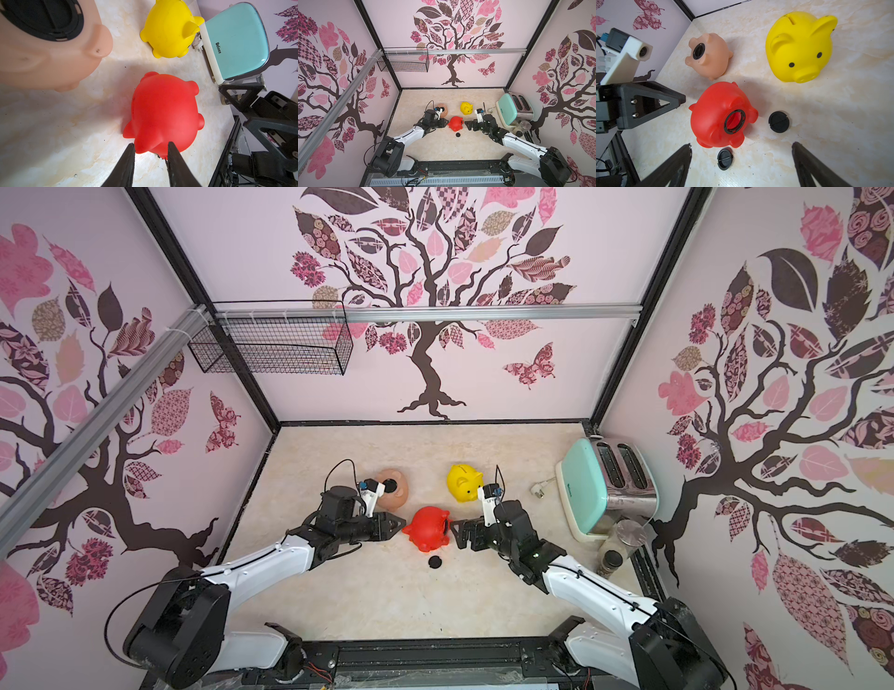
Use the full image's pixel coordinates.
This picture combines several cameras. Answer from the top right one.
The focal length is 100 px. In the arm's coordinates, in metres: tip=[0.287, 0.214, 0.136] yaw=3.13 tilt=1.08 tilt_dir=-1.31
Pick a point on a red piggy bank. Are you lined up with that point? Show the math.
Red piggy bank: pixel (715, 111)
Where the gripper would land, going straight down: (772, 154)
Error right in the image ≈ -0.054 m
Error up in the image ≈ 0.048 m
Image right, in the arm's axes = (cos(yaw), sin(yaw)) = (cos(3.13), sin(3.13)) = (-1.000, 0.012)
Image up, in the arm's axes = (-sin(yaw), cos(yaw)) = (-0.012, -1.000)
Move = error right · image right + error up · image up = -0.054 · (-1.000, 0.012) + 0.048 · (-0.012, -1.000) = (0.053, -0.049) m
Target = tip + move = (0.287, 0.214) + (0.053, -0.049) = (0.340, 0.165) m
Length of the move = √(0.053² + (-0.049)²) = 0.072 m
Lined up (within 0.02 m)? 0.072 ≥ 0.02, so no
